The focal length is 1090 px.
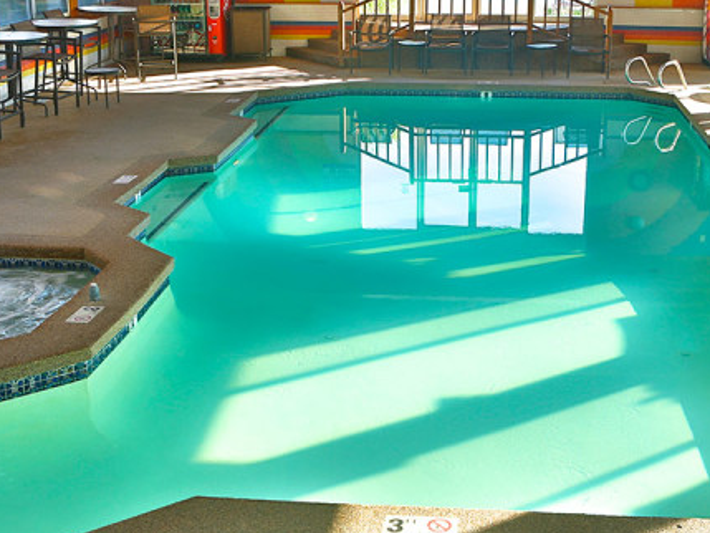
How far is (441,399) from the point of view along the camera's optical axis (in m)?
5.29

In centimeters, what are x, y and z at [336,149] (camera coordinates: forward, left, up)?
(1107, 18, 119)

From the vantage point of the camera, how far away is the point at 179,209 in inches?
343

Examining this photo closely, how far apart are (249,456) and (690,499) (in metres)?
1.89

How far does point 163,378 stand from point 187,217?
314 cm

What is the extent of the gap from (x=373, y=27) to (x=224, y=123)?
5.15m

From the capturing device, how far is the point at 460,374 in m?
5.56

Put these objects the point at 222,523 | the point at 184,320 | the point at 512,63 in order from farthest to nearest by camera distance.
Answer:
1. the point at 512,63
2. the point at 184,320
3. the point at 222,523

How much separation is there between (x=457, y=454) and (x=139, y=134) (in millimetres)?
6639

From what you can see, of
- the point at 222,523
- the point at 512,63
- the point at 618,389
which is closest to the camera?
the point at 222,523

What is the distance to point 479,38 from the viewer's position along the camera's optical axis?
14942mm

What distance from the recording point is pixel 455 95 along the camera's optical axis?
44.7ft

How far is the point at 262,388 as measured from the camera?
5.47 m

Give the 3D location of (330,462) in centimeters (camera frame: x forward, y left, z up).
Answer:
(473, 11, -85)

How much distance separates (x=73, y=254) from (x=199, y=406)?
2.00 m

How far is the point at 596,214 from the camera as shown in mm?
8551

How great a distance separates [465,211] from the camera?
8.71 metres

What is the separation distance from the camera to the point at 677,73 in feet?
47.5

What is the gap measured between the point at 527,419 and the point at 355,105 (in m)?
8.96

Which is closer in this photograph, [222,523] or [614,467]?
[222,523]

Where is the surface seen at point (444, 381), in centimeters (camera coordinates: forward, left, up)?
(549, -45, -58)

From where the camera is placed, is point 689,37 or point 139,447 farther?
point 689,37

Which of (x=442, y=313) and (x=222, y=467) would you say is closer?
(x=222, y=467)
